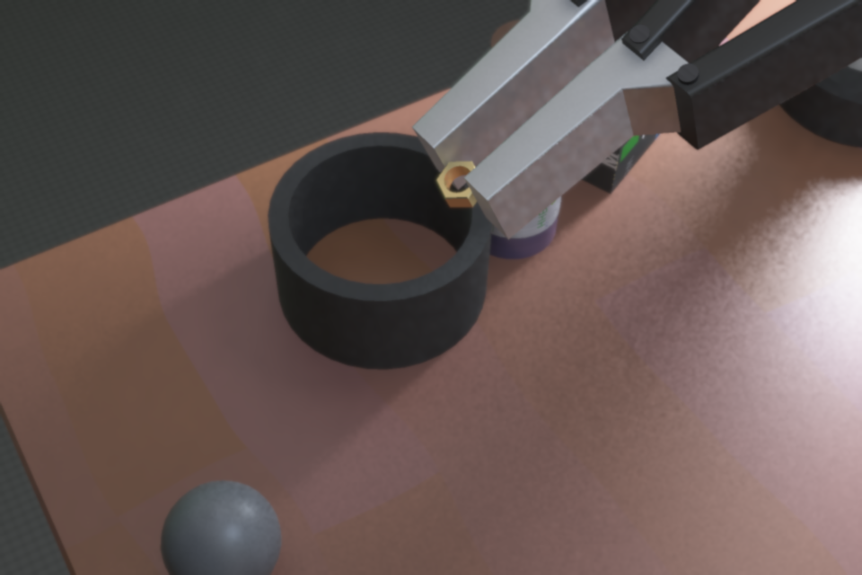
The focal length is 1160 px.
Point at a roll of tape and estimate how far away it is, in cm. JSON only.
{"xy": [375, 311], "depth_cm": 45.6}
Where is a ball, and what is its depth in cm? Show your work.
Location: (221, 532)
Opposite edges: (162, 527), (279, 527)
Size in pixels = 279 - 162 = 117 px
Physical size ≈ 4.0 cm
Depth = focal length · physical size / size in pixels = 1160 · 4.0 / 117 = 39.7 cm
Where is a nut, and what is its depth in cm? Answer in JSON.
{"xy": [449, 177], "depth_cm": 27.5}
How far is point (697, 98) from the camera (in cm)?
25.2
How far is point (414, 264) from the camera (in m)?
0.524
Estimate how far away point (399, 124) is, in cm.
57.8
